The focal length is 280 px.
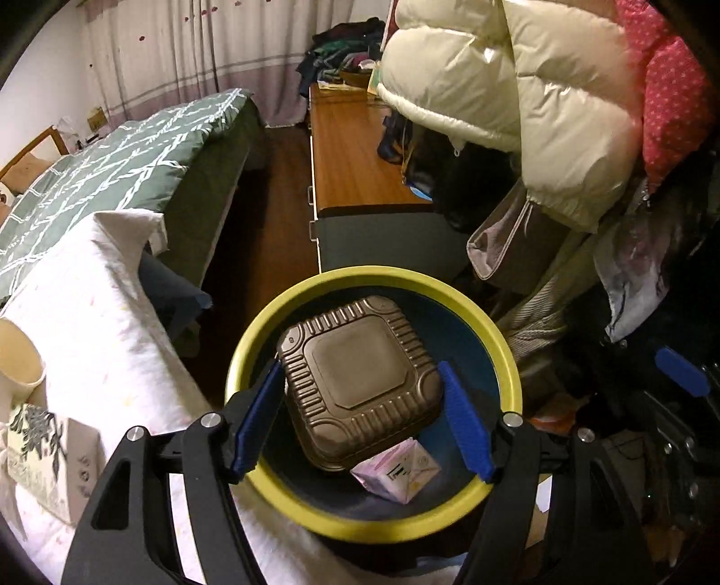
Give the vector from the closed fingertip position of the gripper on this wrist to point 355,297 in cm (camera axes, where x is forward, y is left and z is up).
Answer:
(13.6, 0.1, 3.4)

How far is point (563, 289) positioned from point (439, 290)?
18.3cm

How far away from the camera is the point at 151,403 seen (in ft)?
0.418

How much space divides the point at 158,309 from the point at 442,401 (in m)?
0.490

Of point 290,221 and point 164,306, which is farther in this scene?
point 290,221

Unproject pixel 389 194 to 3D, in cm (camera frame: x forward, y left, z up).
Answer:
(56.0, -6.8, 21.8)

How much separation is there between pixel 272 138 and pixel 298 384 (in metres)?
2.686

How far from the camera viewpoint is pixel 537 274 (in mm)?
309

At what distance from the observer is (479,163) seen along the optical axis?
0.937 ft

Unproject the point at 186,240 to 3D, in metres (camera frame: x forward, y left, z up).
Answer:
(0.745, 0.538, 0.177)

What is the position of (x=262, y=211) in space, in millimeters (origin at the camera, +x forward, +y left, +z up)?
(1498, 551, 497)

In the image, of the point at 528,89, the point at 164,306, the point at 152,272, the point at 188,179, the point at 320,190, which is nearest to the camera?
the point at 528,89

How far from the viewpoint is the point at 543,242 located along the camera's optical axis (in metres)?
0.273

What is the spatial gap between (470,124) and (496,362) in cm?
23.1

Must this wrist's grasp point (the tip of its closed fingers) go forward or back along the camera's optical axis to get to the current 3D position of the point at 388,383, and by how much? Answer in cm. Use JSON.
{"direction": "back", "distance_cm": 2.7}

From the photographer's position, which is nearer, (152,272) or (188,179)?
(152,272)

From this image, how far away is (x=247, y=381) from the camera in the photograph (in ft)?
0.649

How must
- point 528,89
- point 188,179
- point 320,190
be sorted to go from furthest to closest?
point 188,179 → point 320,190 → point 528,89

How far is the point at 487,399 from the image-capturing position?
82 mm

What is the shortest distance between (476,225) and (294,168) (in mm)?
1804

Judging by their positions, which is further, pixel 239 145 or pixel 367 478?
pixel 239 145

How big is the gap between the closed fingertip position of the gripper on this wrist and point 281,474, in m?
0.116

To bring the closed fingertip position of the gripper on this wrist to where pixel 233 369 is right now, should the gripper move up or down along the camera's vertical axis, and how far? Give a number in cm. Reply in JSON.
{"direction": "down", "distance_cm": 2.1}

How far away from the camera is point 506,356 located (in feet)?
0.677

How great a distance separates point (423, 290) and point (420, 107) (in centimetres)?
21.1

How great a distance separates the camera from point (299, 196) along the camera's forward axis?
5.226 ft

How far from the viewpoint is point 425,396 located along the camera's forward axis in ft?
0.331
